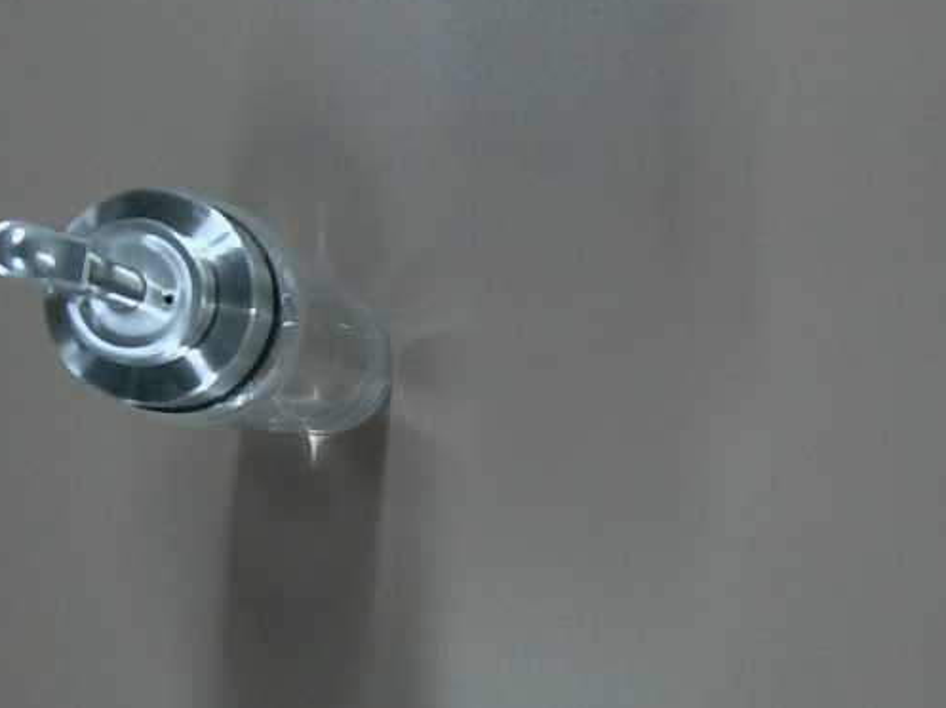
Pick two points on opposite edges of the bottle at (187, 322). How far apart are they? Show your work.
True size ~ 5.6 cm
Endpoints: (181, 423), (196, 198)
Size in the image = sqrt((196 - 181)**2 + (423 - 198)**2) = 225 px
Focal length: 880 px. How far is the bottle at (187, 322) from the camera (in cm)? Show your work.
Distance = focal length * true size / size in the image = 880 * 5.6 / 225 = 21.9 cm
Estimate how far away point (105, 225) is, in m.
0.199
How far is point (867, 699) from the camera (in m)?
0.359
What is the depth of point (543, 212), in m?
0.366
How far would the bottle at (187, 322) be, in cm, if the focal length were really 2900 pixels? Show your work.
Distance = focal length * true size / size in the image = 2900 * 5.6 / 225 = 72.2 cm
